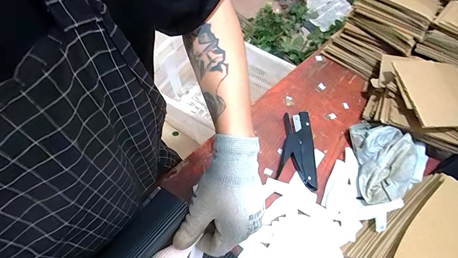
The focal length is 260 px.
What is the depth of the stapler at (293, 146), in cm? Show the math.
Opposite edges: (306, 111), (311, 191)
Real size: about 15.2 cm
Size in pixels = sqrt((311 - 306)^2 + (191 - 111)^2) = 80 px
Distance = focal length * real size / size in pixels = 260 * 15.2 / 80 = 49.4 cm
